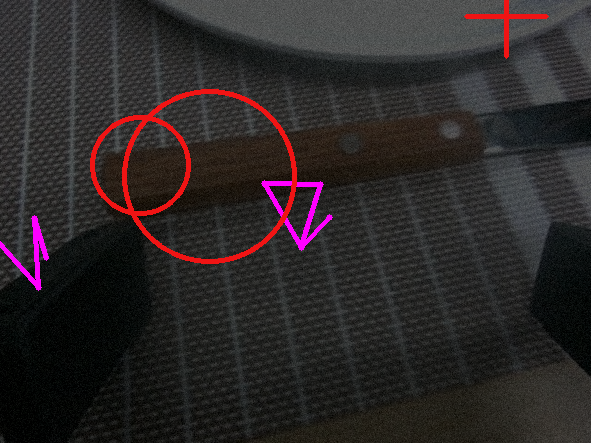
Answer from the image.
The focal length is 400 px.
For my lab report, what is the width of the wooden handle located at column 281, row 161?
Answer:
0.015 metres
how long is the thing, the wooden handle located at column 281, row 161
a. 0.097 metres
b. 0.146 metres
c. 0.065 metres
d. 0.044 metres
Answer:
a. 0.097 metres
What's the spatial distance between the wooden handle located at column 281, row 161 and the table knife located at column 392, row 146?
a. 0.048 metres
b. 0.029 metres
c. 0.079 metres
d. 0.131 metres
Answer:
b. 0.029 metres
